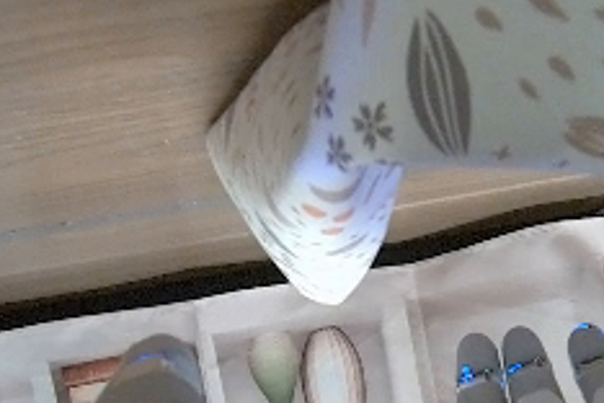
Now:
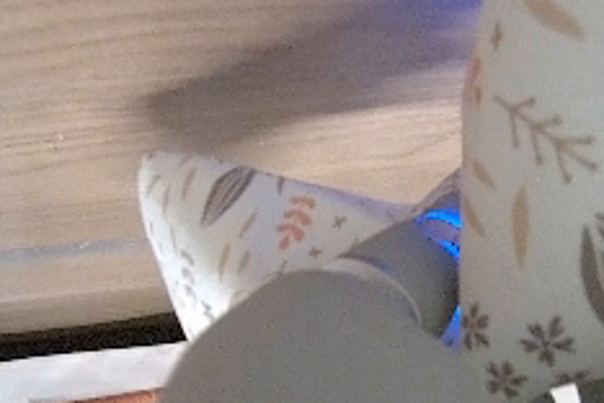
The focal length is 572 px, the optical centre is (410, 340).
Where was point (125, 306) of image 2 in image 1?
[132, 269]
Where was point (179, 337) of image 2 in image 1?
[181, 295]
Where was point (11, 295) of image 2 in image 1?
[15, 269]
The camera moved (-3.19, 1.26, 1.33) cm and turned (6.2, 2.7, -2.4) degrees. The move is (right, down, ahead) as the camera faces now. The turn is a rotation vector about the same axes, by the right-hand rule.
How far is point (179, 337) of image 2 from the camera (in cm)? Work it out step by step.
In image 1: (181, 295)
Lens distortion: small
Corrected for the turn = (181, 295) rotated by (-6.2, -2.7, 2.4) degrees = (151, 346)
Disparity in x = 151 − 179 = -28 px
Pixels from centre = 151 − 410 = -259 px
Depth = (focal length × move right − pixels from centre × move ahead) ÷ disparity = (572 × (-3.19) − (-259) × 1.33) ÷ (-28) = (-1824.68 − (-344.47)) ÷ (-28) = -1480.21 ÷ (-28) = 52.9 cm
